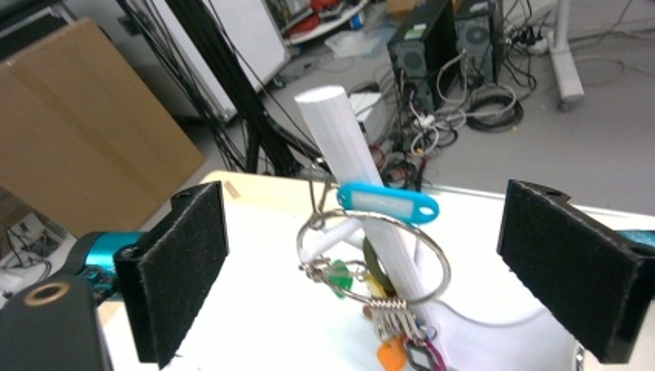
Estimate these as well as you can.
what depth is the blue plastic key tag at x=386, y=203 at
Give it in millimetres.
The camera is 153 mm from the blue plastic key tag at x=386, y=203.
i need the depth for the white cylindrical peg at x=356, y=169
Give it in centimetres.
Estimated at 14.3 cm.
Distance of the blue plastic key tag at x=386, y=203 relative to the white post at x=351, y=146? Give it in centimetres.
Somewhere around 3.5 cm.
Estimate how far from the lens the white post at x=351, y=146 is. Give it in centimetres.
I'd say 13.5 cm.
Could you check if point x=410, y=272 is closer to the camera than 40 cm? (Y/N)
Y.
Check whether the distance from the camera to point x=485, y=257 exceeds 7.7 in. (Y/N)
Y.
